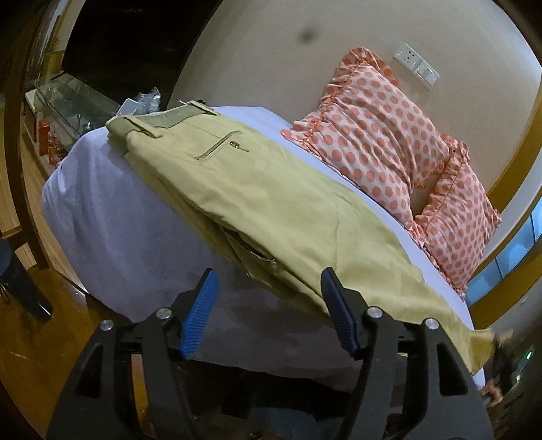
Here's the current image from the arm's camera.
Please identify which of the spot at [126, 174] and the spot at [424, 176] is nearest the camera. the spot at [126, 174]
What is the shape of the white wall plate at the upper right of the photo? Rectangular
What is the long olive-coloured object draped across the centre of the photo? It is a piece of fabric that appears to be a garment, such as a pair of trousers.
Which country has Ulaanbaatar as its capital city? Mongolia
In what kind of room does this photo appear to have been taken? It appears to have been taken in a bedroom.
